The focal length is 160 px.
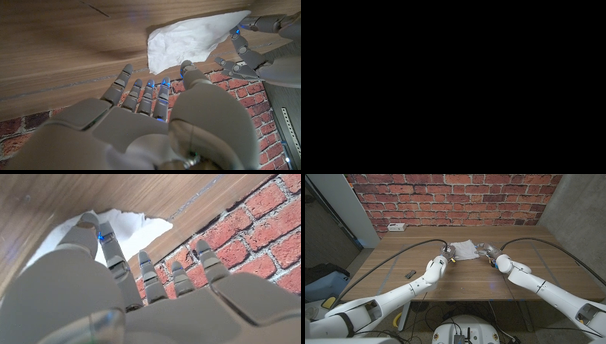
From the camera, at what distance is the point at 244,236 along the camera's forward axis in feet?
1.647

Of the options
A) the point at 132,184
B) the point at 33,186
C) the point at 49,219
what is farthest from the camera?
the point at 132,184

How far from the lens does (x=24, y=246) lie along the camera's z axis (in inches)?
4.13

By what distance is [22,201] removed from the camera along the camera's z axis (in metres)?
0.081

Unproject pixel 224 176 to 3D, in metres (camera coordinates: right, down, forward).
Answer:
(0.091, -0.094, 0.215)

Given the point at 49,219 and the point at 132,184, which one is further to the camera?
the point at 132,184

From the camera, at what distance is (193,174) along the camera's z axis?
0.165m

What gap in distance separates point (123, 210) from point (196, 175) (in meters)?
0.084

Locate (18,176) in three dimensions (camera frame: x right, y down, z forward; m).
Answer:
(-0.060, -0.035, 0.071)

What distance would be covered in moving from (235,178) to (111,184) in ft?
0.674

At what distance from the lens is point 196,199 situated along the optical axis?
220 millimetres

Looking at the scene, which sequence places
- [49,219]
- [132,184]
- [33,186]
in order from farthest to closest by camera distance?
[132,184]
[49,219]
[33,186]

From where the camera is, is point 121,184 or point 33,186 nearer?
point 33,186

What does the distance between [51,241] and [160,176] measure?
0.317 feet

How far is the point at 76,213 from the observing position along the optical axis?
0.111m

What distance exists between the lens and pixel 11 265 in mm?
111

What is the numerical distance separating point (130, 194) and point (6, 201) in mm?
79

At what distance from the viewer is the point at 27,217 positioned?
9.0 cm

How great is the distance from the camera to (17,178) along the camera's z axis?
0.071 m

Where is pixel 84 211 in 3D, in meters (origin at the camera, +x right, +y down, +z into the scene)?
(-0.047, -0.031, 0.113)

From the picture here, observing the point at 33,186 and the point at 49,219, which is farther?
the point at 49,219

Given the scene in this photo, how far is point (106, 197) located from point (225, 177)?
0.168 m
